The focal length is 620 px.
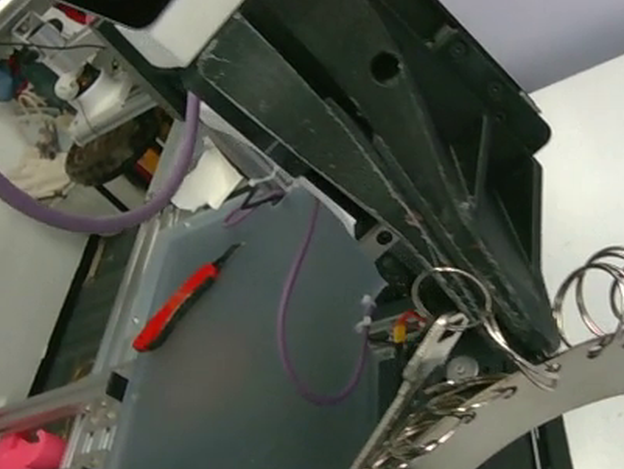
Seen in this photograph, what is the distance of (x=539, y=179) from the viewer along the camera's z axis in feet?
0.569

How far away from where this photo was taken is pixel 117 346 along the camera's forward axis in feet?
2.658

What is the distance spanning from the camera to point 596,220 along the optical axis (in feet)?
1.733

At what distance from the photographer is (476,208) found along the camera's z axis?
14.8 cm

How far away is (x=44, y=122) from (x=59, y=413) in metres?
1.844

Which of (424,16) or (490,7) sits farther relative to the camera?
(490,7)

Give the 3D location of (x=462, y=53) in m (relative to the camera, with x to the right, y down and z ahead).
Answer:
(0.044, -0.053, 0.174)

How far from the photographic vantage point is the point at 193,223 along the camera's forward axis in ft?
2.929

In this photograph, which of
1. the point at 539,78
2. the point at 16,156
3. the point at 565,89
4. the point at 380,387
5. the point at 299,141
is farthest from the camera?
the point at 16,156

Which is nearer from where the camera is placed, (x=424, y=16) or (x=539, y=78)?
(x=424, y=16)

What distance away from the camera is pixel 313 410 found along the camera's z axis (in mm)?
586

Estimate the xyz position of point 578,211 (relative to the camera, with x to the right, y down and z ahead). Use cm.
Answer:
(24.4, -2.1, 54.5)

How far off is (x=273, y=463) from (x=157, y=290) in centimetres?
34.8

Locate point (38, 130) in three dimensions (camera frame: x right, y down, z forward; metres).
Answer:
(-1.046, -0.402, 2.399)

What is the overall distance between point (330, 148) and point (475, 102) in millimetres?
51

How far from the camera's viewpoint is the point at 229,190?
88.0cm

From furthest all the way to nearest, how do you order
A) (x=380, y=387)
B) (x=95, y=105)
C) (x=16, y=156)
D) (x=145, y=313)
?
(x=16, y=156)
(x=95, y=105)
(x=145, y=313)
(x=380, y=387)

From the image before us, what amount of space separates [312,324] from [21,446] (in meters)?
0.419

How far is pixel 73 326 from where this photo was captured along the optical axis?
88.82 inches

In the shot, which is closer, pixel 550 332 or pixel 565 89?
pixel 550 332

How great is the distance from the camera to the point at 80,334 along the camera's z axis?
2193 mm

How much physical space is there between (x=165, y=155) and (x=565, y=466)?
0.850 m

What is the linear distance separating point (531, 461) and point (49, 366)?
2.059 meters
